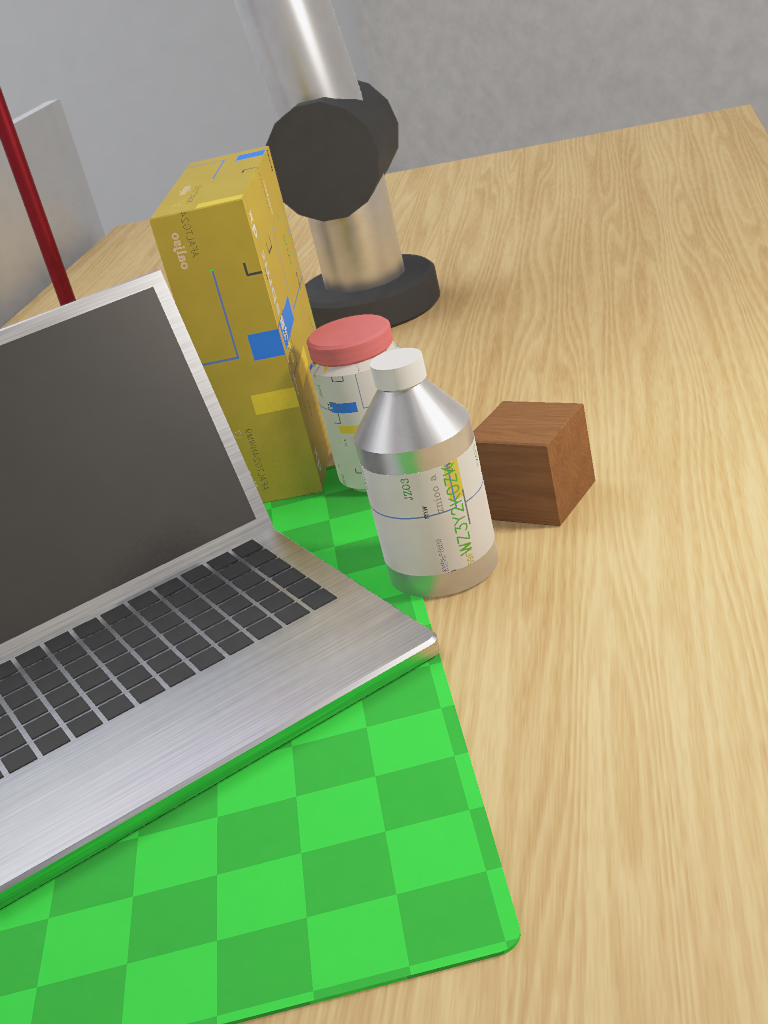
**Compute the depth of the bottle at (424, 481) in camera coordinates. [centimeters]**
about 68.0 centimeters

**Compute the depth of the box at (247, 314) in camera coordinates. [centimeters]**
about 80.9 centimeters

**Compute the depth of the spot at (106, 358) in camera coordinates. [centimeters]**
about 77.0 centimeters

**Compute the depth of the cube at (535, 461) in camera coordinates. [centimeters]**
about 74.3 centimeters

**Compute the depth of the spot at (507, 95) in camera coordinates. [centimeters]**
about 452.1 centimeters

